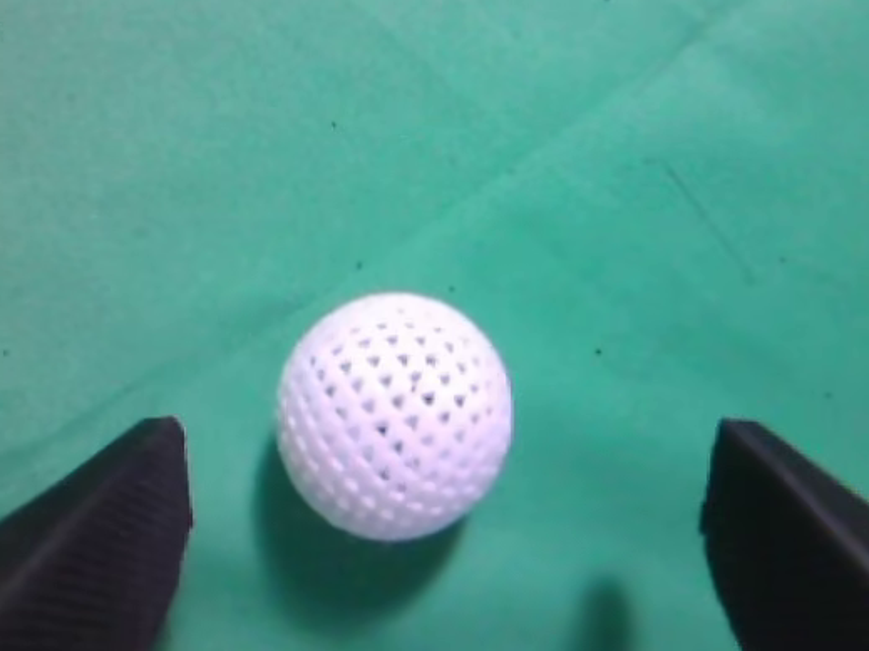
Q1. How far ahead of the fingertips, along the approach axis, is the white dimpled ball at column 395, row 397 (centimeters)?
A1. 0.6 cm

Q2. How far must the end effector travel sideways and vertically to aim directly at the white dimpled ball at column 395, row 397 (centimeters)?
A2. left: 0.9 cm, up: 1.1 cm

